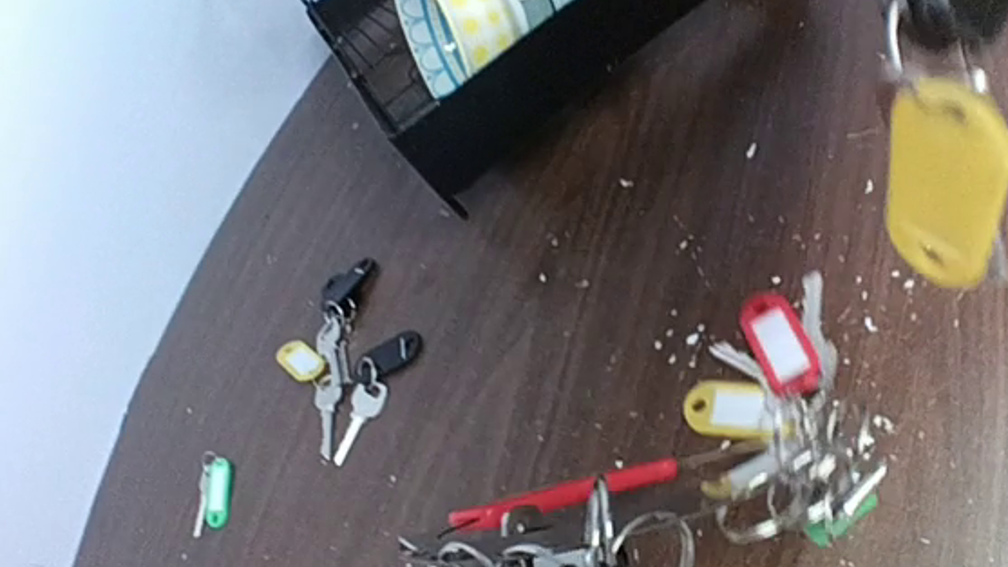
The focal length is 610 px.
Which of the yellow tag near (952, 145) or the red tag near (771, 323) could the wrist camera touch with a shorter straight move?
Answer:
the yellow tag
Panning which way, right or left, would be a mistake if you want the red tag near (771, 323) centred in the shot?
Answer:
left
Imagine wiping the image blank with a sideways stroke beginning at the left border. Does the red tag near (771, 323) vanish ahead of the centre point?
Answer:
no
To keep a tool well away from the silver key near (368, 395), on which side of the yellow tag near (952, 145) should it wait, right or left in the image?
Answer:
right
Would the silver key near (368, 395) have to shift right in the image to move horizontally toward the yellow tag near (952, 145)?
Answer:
yes
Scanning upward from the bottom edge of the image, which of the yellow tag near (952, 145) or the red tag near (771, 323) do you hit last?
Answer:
the yellow tag
